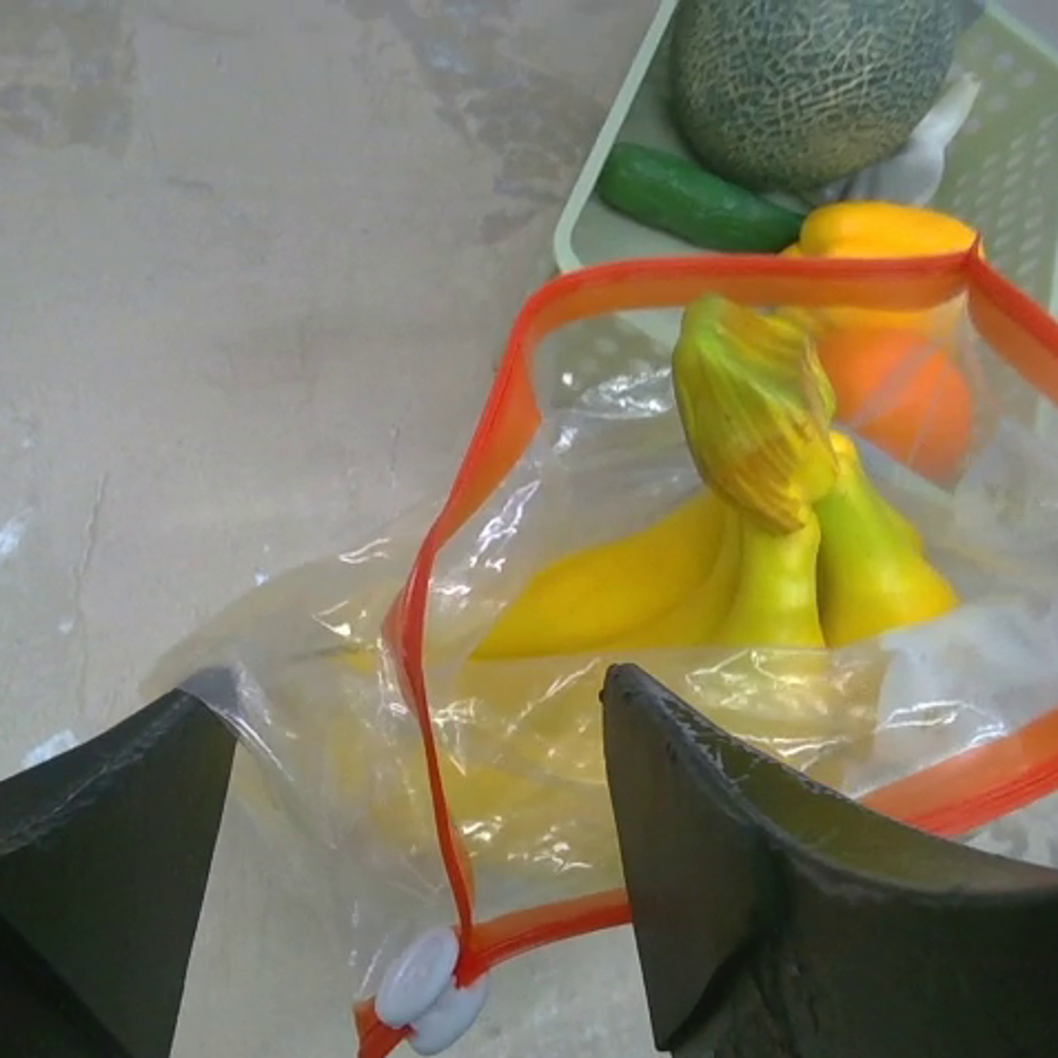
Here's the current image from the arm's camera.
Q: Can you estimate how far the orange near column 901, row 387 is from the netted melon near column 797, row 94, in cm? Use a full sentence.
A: The distance of the netted melon near column 797, row 94 from the orange near column 901, row 387 is about 22.5 cm.
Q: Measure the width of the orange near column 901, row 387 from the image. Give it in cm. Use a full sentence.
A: The physical width of the orange near column 901, row 387 comes out to 2.4 cm.
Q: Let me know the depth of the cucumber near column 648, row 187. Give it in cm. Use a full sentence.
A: Measured from the camera, the cucumber near column 648, row 187 is 38.4 cm away.
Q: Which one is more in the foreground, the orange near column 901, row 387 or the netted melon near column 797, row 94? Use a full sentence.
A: Out of the orange near column 901, row 387 and the netted melon near column 797, row 94, closest to the camera is the orange.
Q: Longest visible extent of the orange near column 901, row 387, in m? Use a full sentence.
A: The overall length of the orange near column 901, row 387 works out to 0.036 m.
